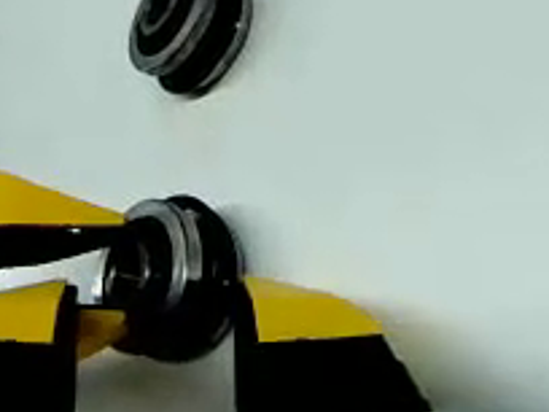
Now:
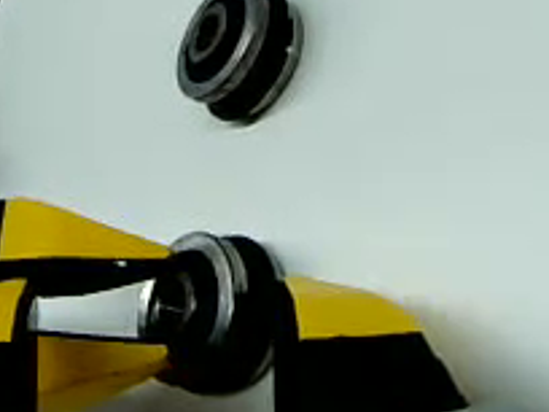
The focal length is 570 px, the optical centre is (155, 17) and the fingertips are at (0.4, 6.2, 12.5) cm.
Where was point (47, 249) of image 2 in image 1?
[2, 216]
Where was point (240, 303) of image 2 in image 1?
[194, 267]
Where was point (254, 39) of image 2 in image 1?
[204, 12]
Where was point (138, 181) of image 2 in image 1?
[90, 152]
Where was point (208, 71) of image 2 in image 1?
[158, 44]
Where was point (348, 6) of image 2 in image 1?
out of view
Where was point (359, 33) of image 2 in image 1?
[310, 12]
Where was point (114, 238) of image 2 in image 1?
[68, 205]
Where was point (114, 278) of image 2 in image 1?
[70, 246]
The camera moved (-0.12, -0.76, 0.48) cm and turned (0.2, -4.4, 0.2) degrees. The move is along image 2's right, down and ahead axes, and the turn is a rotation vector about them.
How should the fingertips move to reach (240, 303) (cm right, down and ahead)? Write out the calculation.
In image 1: (194, 267)
Lens distortion: too large to triangulate
Depth by eye ≈ 11.5 cm
Right of the camera ≈ 1.9 cm
Down from the camera ≈ 6.4 cm
From the fingertips = (right, down, depth) - fingertips = (1.9, 6.4, 11.5) - (0.4, 6.2, 12.5) = (1.5, 0.2, -1.0) cm
Is that point where the fingertips would close? yes
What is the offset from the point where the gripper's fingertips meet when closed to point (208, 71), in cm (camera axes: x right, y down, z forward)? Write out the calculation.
In image 1: (158, 44)
Lens distortion: small
Without the rotation = (158, 44) rotated by (-0.2, 4.4, -0.2) degrees = (202, 46)
Disparity in y = 46 - 71 = -25 px
Pixels from centre = 46 - 17 = 29 px
Depth = (focal length · move down - pixels from centre · move ahead) / disparity = (570 · (-0.76) - 29 · 0.48) / (-25) = (-433.2 - 13.92) / (-25) = -447.12 / (-25) = 17.9 cm
Right of the camera = (x - centre x) · depth / focal length = (208 - 155) · 17.9 / 570 = 1.7 cm
Down from the camera = (y - centre y) · depth / focal length = (71 - 17) · 17.9 / 570 = 1.7 cm
From the fingertips = (right, down, depth) - fingertips = (1.7, 1.7, 17.9) - (0.4, 6.2, 12.5) = (1.3, -4.5, 5.4) cm
Is that point where the fingertips would close? no
